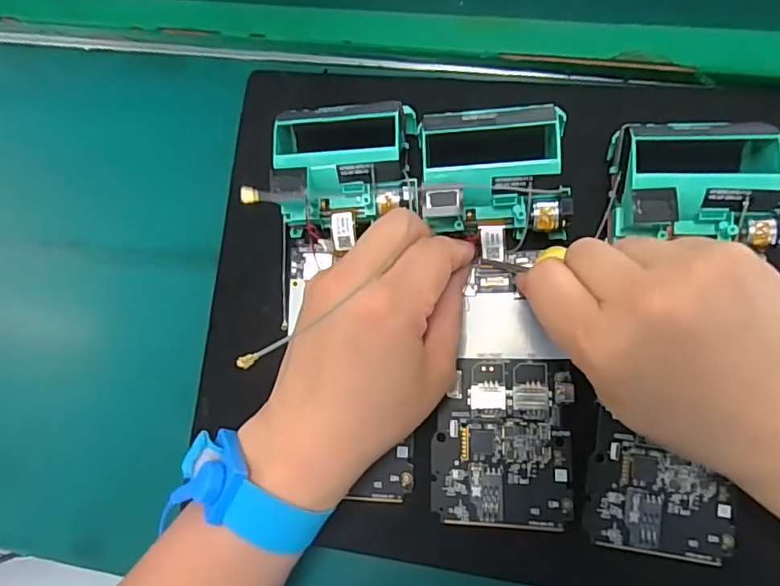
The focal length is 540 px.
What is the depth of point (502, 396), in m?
0.26
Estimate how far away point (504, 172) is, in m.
0.24
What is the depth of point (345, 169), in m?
0.25
